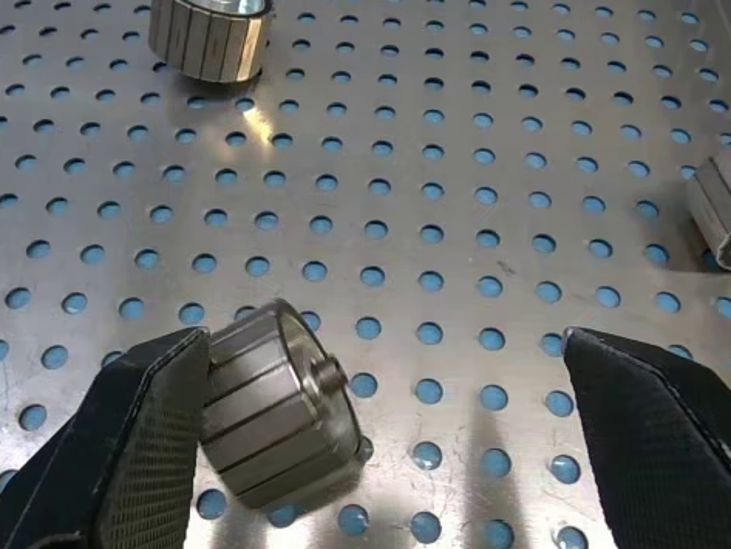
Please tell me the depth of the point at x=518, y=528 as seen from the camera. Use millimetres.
131 mm
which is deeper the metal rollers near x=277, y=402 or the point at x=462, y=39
The point at x=462, y=39
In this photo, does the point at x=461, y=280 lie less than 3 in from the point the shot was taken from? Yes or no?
No
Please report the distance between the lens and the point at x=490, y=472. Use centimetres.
13.7 cm
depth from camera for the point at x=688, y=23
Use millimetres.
231 mm
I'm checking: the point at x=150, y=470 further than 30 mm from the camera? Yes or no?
Yes
